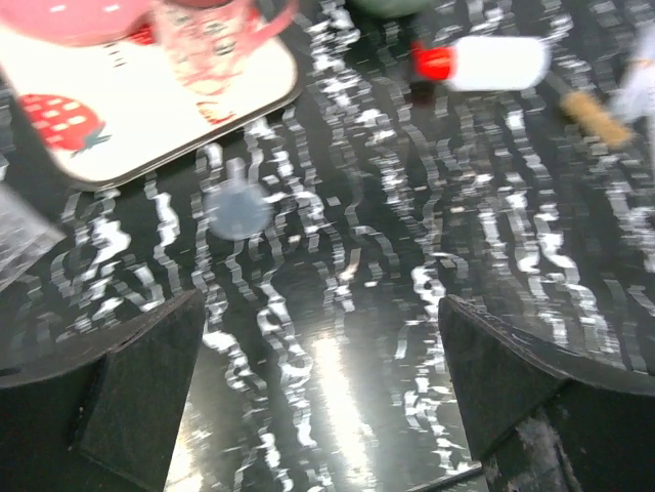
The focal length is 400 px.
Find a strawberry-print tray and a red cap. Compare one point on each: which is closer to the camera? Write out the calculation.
Strawberry-print tray: pixel (123, 133), depth ≈ 39.4 cm
Red cap: pixel (436, 64), depth ≈ 44.7 cm
Comparison: 39.4 < 44.7
Answer: strawberry-print tray
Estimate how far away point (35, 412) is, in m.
0.061
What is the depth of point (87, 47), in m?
0.408
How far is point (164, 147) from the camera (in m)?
0.398
